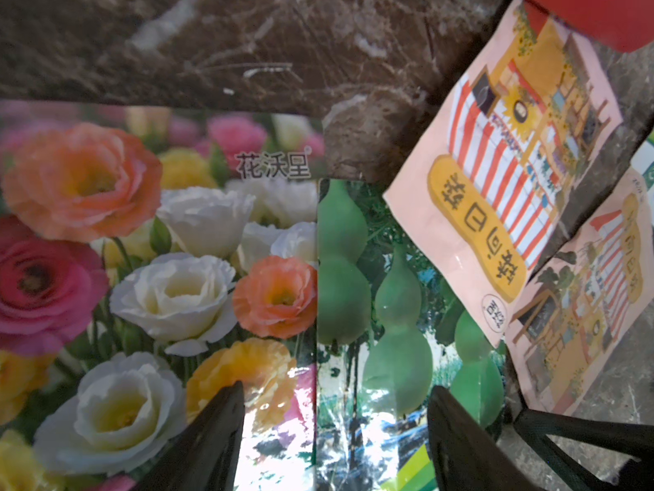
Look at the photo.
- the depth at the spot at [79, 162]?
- 7.9 centimeters
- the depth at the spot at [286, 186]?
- 10.4 centimeters
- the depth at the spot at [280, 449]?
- 11.0 centimeters
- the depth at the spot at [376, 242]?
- 12.0 centimeters
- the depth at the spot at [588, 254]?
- 18.0 centimeters
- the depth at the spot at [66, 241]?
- 7.9 centimeters
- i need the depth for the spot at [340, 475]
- 11.8 centimeters
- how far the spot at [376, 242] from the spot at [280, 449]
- 8.6 centimeters
